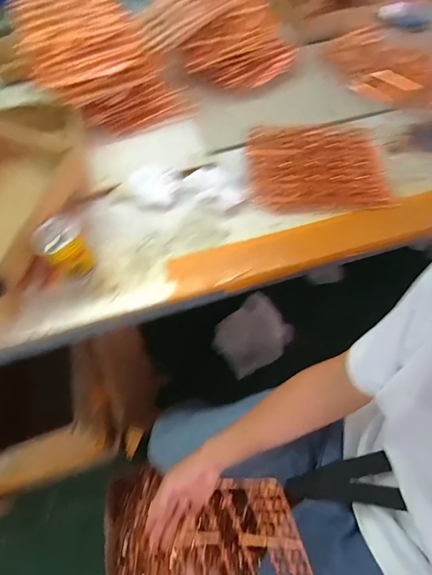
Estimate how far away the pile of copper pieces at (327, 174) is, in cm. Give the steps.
Opposite edges: (248, 171), (384, 167)
Actual span ≈ 25.7 cm
Span in pixels = sqrt((384 - 248)^2 + (171 - 167)^2) = 136 px
Focal length ≈ 340 px
Depth = focal length * actual span / span in pixels = 340 * 25.7 / 136 = 64.2 cm
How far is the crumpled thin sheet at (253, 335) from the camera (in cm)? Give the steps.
Opposite edges: (223, 359), (281, 313)
Actual span ≈ 24.4 cm
Span in pixels = sqrt((281 - 223)^2 + (359 - 313)^2) = 74 px
Depth = focal length * actual span / span in pixels = 340 * 24.4 / 74 = 112.1 cm
